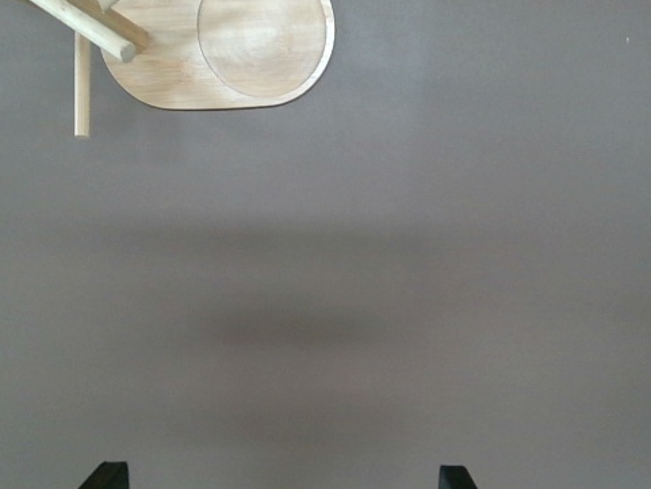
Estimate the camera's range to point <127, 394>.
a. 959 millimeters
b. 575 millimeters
b
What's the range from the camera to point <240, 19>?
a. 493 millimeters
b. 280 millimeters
a
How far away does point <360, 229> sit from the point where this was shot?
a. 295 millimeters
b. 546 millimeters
b
